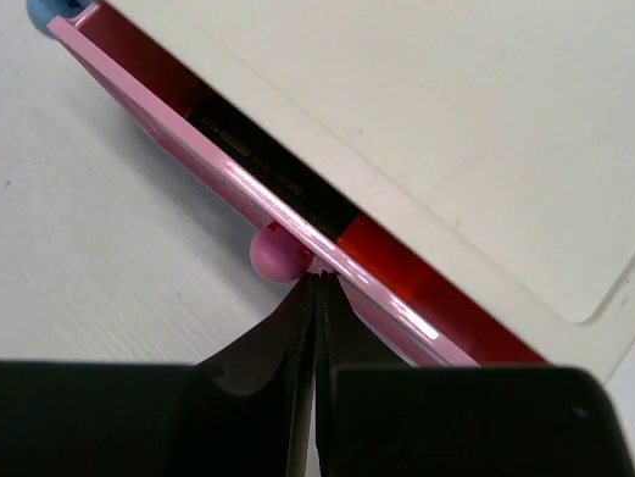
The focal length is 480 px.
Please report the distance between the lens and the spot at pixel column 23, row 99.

285 mm

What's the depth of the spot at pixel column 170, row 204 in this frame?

272 mm

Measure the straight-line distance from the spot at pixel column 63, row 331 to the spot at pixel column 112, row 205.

72 mm

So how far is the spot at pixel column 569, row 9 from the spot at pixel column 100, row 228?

246 mm

